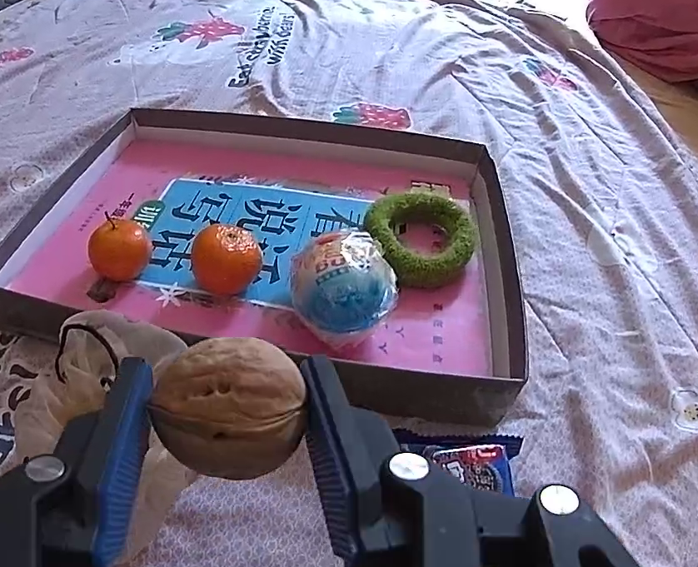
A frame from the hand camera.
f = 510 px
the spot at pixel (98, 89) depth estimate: 46.2 cm
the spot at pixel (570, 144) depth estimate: 45.8 cm
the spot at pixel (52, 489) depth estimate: 6.6 cm
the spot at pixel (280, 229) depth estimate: 33.4 cm
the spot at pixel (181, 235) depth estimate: 32.2 cm
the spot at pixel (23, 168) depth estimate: 34.6 cm
